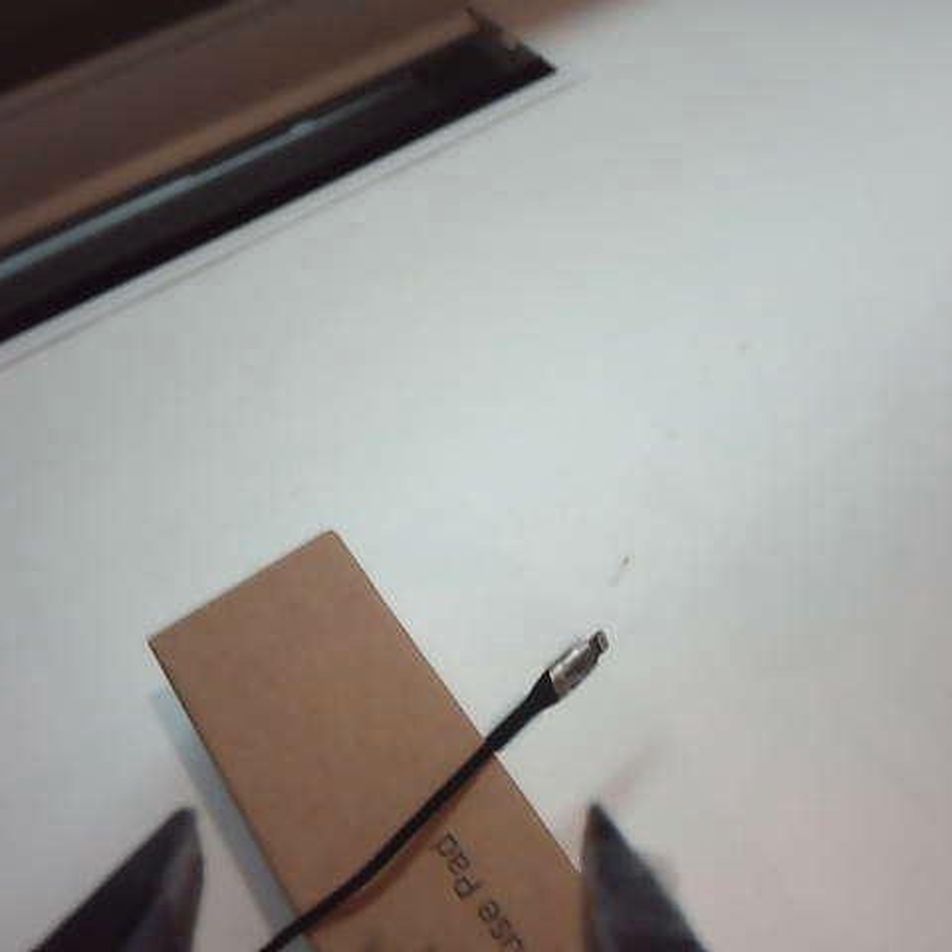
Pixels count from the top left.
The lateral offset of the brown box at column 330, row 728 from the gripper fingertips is 3 cm left.
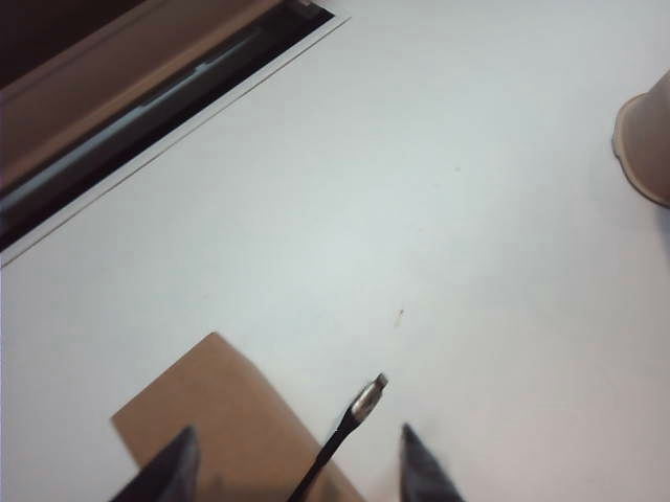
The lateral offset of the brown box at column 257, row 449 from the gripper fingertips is 3 cm left.
